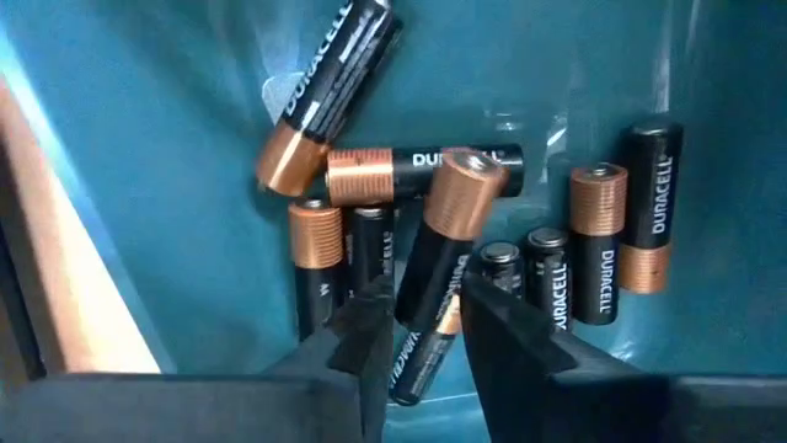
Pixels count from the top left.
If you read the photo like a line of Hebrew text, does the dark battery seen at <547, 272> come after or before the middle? before
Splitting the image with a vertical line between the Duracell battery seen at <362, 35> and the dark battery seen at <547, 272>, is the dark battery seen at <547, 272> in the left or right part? right
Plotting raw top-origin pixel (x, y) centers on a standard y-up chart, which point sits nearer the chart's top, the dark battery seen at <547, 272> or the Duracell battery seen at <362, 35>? the dark battery
